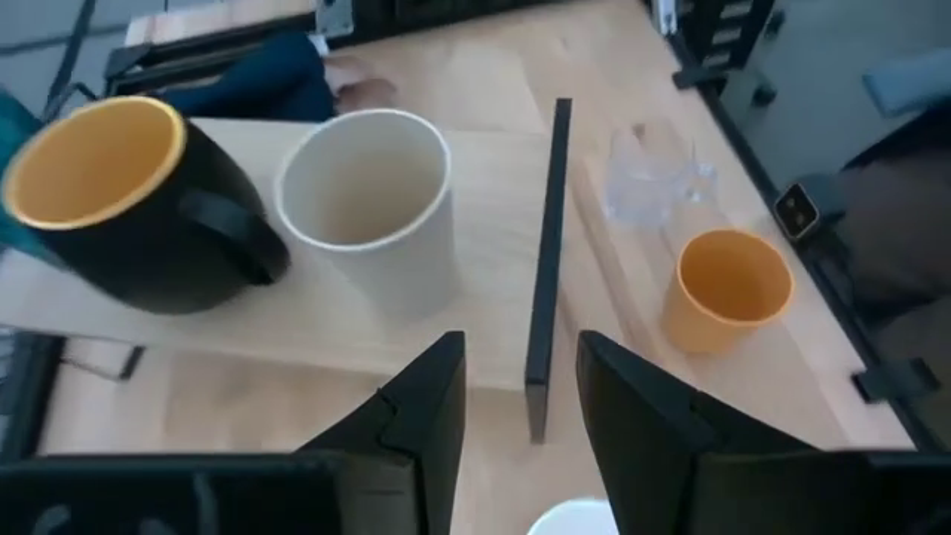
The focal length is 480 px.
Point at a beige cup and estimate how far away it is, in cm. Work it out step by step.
Pixel: (731, 281)
Edges: (661, 326), (776, 249)
Apparent size = sqrt((776 - 661)**2 + (326 - 249)**2) = 138 px
True size ~ 11.1 cm
Depth = focal length * true size / apparent size = 480 * 11.1 / 138 = 38.6 cm
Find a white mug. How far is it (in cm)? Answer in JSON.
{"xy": [364, 193], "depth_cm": 26.4}
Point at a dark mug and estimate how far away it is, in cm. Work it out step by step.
Pixel: (116, 149)
Edges: (88, 281), (214, 143)
Apparent size = sqrt((214 - 88)**2 + (281 - 143)**2) = 187 px
True size ~ 9.5 cm
Depth = focal length * true size / apparent size = 480 * 9.5 / 187 = 24.4 cm
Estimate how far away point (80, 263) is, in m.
0.235
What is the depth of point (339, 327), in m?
0.300
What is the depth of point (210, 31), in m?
0.714
